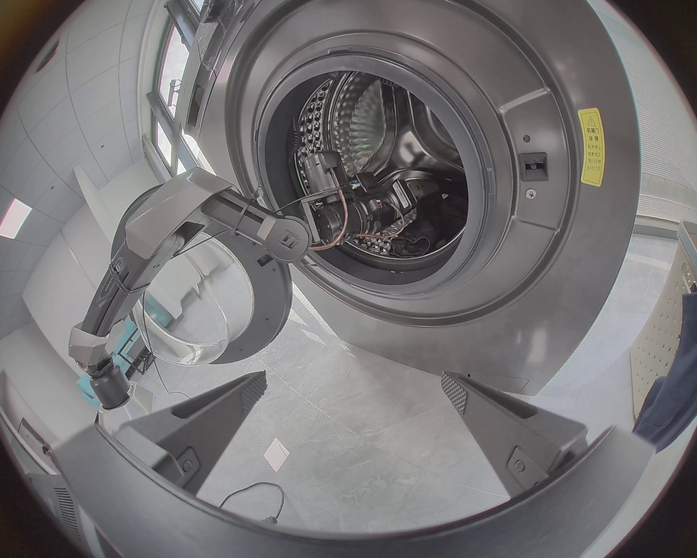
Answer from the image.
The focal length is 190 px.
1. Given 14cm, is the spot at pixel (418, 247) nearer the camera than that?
No.
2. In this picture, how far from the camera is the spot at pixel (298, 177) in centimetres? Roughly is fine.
32
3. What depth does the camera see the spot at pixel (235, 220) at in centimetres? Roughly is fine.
20
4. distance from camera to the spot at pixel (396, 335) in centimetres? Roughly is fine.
38
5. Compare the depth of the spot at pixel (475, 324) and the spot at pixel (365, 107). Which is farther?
spot at pixel (365, 107)
